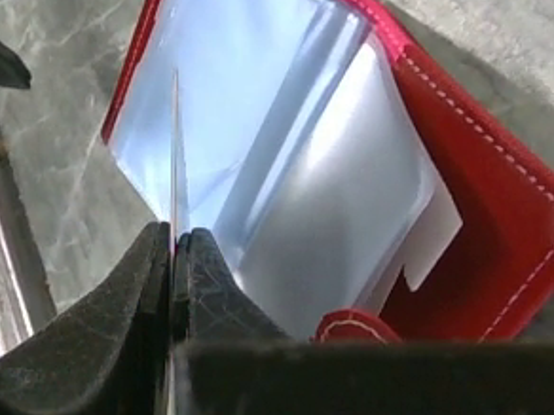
Is the point at <399, 277> more than 33 cm from where the picture was taken? Return a boolean. Answer: False
Is the point at <14, 165> located more distant from the camera compared to the point at <179, 283>? Return a boolean. Answer: True
For the point at <340, 180> and the point at <74, 230>, whose distance to the camera is larger? Answer: Between the point at <340, 180> and the point at <74, 230>, the one lying at greater depth is the point at <74, 230>.
Say whether the point at <236, 258> is located less than 10 cm from the camera that shot this. Return a boolean. Answer: False
What's the z-distance of the point at <222, 158> from the camera? Answer: From the viewpoint of this photo, the point at <222, 158> is 21.5 cm away.
